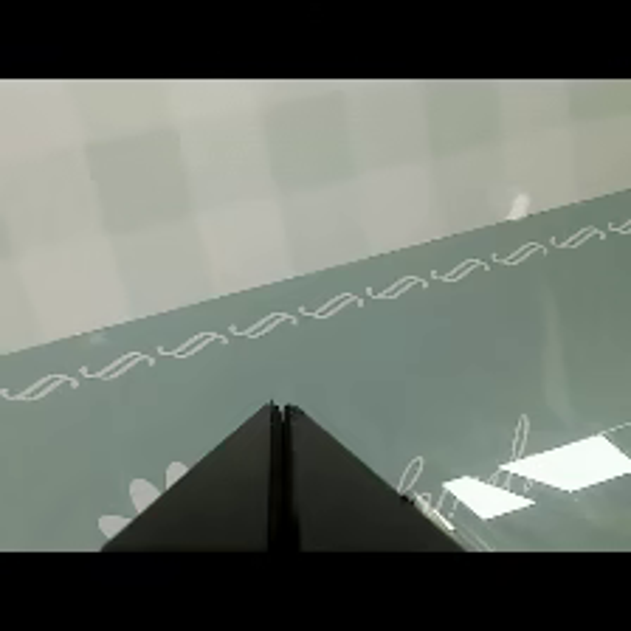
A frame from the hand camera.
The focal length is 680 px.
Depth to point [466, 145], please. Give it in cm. 34.1
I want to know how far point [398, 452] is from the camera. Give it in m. 0.357
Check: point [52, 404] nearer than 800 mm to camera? yes
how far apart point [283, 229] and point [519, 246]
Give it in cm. 13.0
